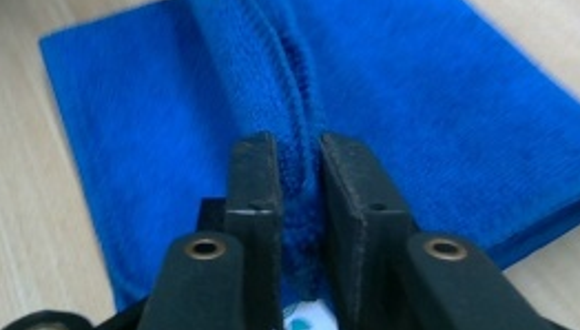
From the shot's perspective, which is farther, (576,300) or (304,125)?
(576,300)

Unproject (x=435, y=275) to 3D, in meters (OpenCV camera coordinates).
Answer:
(0.019, 0.014, 0.065)

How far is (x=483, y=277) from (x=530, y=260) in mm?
100

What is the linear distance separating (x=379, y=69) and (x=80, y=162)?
108 mm

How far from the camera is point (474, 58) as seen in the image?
16.2 centimetres

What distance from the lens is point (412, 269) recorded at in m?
0.068

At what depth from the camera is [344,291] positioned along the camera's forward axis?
8.3cm

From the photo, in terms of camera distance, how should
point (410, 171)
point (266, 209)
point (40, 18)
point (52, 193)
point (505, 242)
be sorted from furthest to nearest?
point (40, 18) > point (52, 193) > point (410, 171) > point (505, 242) > point (266, 209)

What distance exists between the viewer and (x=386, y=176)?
3.45 inches

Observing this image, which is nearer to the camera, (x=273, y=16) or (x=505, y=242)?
(x=505, y=242)

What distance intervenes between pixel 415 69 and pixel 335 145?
76 mm

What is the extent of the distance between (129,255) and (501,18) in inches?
6.96

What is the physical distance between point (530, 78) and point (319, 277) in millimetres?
98

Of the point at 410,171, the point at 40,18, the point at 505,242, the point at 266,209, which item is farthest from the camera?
the point at 40,18

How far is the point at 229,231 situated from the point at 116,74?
0.400 feet

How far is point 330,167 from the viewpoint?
93mm

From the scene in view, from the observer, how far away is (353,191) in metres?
0.082

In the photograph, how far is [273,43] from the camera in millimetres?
129

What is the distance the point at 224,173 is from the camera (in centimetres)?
15.3

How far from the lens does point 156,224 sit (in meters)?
0.147

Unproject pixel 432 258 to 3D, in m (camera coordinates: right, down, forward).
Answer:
(0.020, 0.013, 0.069)

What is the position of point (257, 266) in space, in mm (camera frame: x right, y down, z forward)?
(-5, 16, 76)

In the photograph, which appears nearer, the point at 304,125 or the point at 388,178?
the point at 388,178
